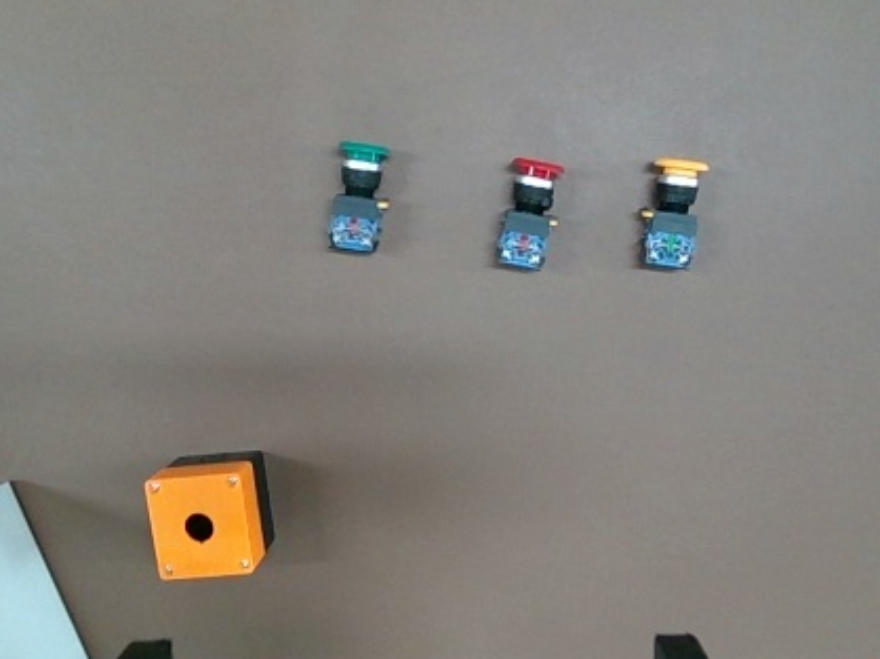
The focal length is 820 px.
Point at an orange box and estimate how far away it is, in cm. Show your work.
Pixel: (207, 504)
Opposite edges: (150, 521), (269, 510)
Apparent size = √((269 - 150)² + (521 - 510)²) = 120 px
Actual size ≈ 8.7 cm
Depth = focal length · actual size / apparent size = 820 · 8.7 / 120 = 59.4 cm
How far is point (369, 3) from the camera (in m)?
0.59
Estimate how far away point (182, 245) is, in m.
0.63
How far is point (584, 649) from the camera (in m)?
0.67
